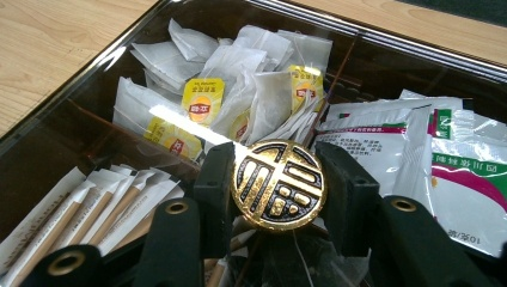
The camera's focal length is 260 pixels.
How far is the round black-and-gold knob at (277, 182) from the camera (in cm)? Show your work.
Real size ≈ 3.0 cm
Opposite edges: (270, 140), (285, 230)
Apparent size = √((285 - 270)² + (230 - 140)²) = 91 px
Depth = focal length · real size / apparent size = 260 · 3.0 / 91 = 8.6 cm
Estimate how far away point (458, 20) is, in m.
0.26
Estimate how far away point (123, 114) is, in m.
0.15
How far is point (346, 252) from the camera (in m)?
0.07
